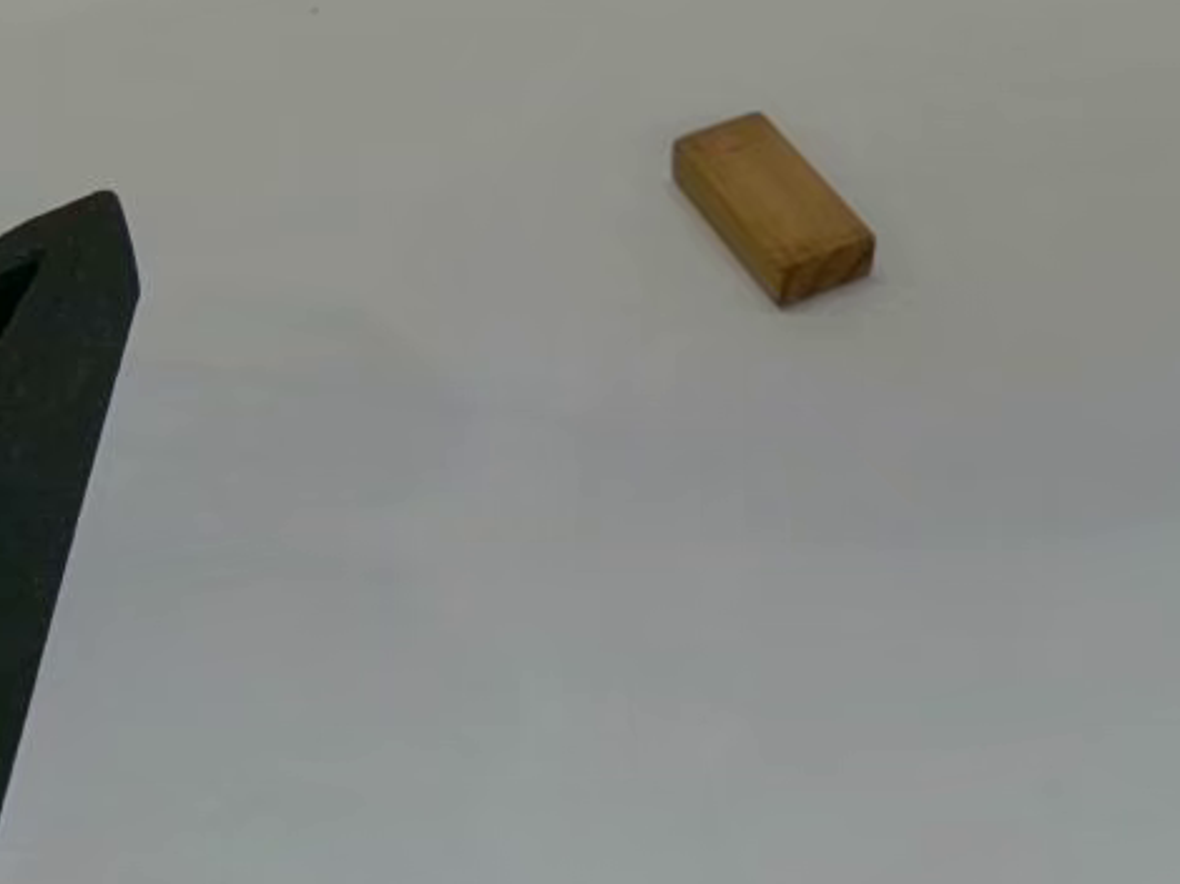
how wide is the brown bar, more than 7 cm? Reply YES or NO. NO.
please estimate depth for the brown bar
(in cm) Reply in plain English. The picture puts the brown bar at a depth of 42.9 cm.
